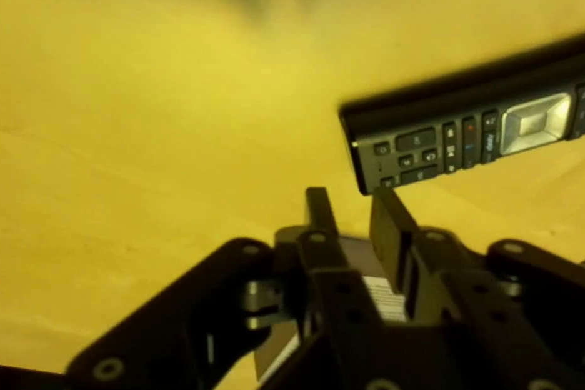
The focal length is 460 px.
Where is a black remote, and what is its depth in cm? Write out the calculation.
Position in the image: (570, 90)
Edges: (498, 62), (524, 150)
Size in pixels = √((524 - 498)² + (150 - 62)²) = 92 px
Physical size ≈ 5.0 cm
Depth = focal length · physical size / size in pixels = 460 · 5.0 / 92 = 25.0 cm
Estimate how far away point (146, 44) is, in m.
0.217
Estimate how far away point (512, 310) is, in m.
0.091
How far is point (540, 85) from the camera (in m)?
0.230
